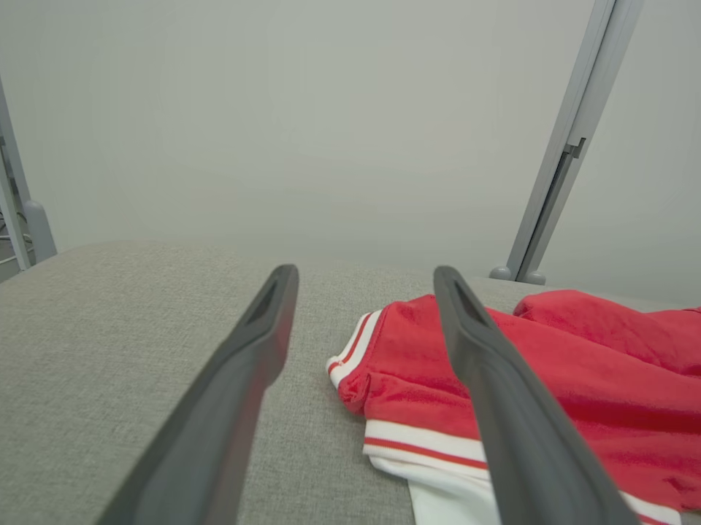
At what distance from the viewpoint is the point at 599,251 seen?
2.156 ft

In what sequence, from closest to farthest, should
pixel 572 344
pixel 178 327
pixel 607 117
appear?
1. pixel 572 344
2. pixel 178 327
3. pixel 607 117

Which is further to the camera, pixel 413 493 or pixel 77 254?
pixel 77 254

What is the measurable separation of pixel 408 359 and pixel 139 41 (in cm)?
69.1

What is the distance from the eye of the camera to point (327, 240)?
723 millimetres

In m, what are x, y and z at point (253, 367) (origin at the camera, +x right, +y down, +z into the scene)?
(-0.019, 0.021, 0.073)

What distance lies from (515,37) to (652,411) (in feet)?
1.797

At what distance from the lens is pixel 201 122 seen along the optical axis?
25.57 inches

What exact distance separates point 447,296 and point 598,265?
0.745m

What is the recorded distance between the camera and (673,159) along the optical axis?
55.8 cm

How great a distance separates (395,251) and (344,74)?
1.096 ft

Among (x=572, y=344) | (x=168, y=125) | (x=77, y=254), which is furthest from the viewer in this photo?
(x=168, y=125)

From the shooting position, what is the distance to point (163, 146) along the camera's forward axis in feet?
2.238

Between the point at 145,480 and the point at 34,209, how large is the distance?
0.992 meters

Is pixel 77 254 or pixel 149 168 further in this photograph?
pixel 149 168

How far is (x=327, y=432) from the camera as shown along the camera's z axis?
0.210 m

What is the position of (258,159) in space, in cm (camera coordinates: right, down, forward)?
(-16.8, -19.1, 66.6)

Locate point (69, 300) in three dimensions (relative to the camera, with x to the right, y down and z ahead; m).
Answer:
(-0.235, 0.032, 0.311)

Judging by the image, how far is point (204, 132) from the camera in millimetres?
658

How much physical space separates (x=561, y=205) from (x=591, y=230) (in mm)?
80

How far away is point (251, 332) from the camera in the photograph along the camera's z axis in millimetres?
78

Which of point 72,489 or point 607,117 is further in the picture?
point 607,117

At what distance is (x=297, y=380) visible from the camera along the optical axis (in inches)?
9.49
